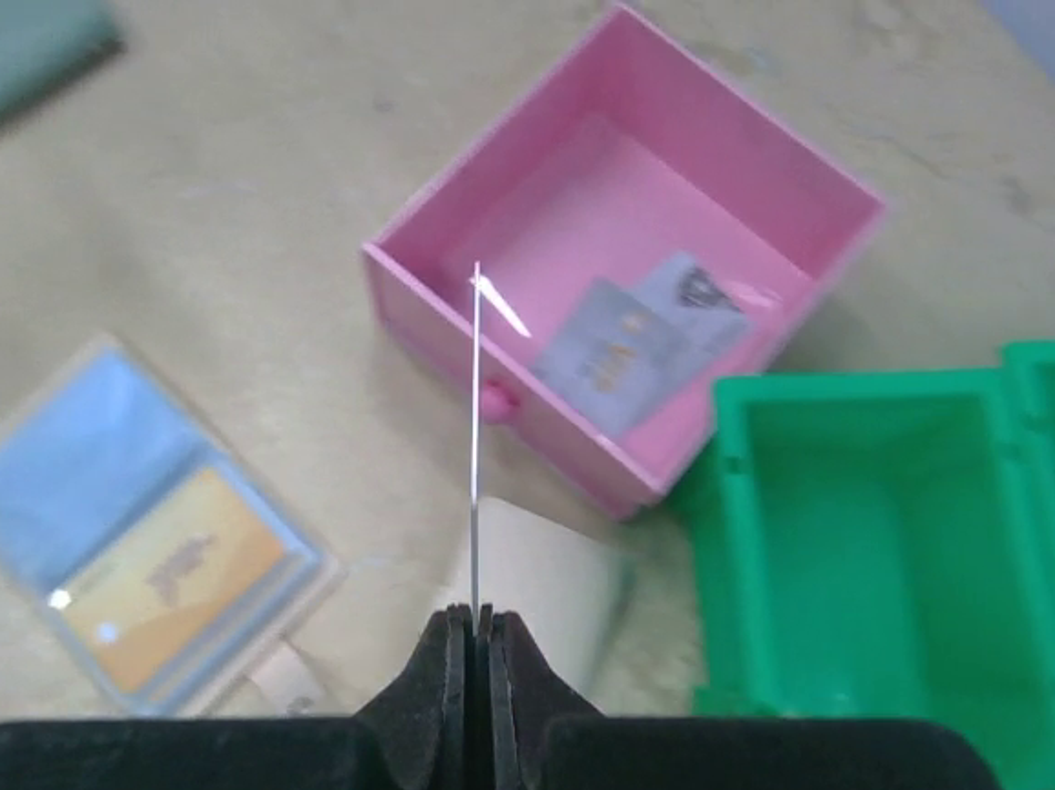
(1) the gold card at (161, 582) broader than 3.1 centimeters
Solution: yes
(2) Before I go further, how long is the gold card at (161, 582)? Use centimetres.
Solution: roughly 8.6 centimeters
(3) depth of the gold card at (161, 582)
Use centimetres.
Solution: roughly 32.9 centimeters
